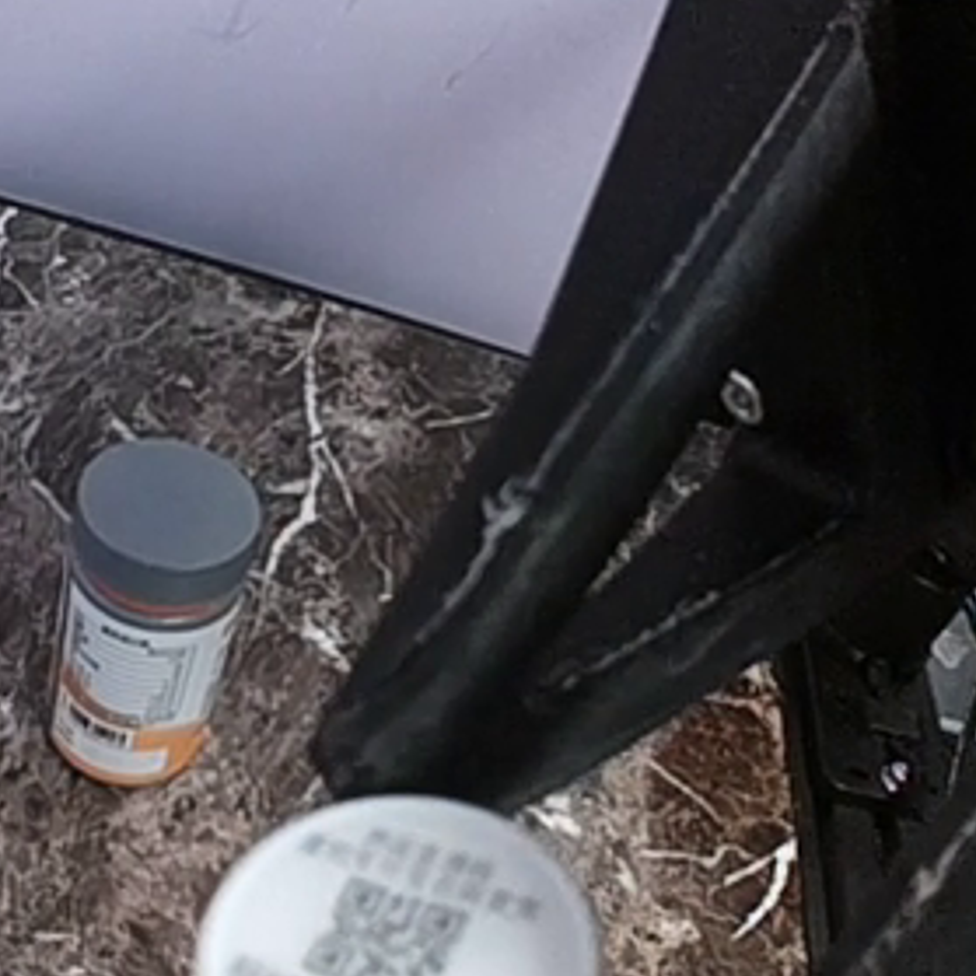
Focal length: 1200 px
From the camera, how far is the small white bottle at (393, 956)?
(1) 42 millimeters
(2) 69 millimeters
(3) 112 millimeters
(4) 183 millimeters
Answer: (2)
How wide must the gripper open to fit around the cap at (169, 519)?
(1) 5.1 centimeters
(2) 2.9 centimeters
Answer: (1)
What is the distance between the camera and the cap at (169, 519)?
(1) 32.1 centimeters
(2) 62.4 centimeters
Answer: (1)
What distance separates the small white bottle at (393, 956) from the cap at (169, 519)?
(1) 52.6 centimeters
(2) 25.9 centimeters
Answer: (2)
